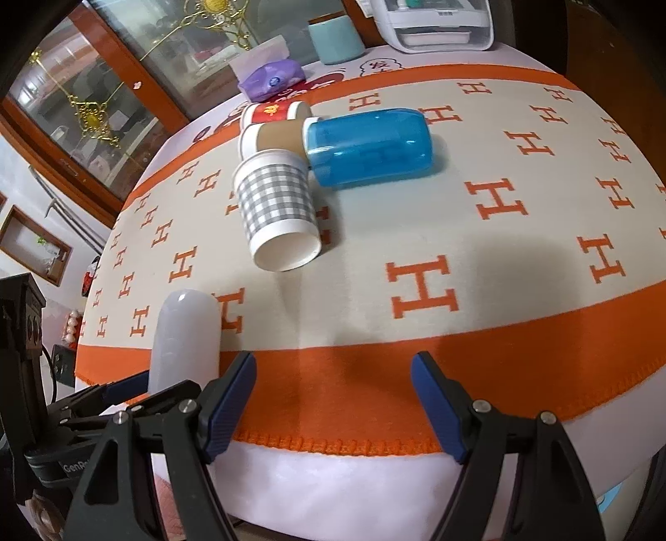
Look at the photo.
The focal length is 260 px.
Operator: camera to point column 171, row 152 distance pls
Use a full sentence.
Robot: The range from the camera to point column 171, row 152 is 52.9 cm.
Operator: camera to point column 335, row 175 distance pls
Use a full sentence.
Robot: The range from the camera to point column 335, row 175 is 20.6 cm.
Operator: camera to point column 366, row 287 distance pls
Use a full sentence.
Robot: The range from the camera to point column 366, row 287 is 18.3 cm.
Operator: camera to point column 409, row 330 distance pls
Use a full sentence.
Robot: The range from the camera to point column 409, row 330 is 16.1 cm.
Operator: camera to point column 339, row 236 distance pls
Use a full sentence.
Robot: The range from the camera to point column 339, row 236 is 21.0 cm.
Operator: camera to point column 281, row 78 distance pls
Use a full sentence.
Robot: The range from the camera to point column 281, row 78 is 39.4 cm.
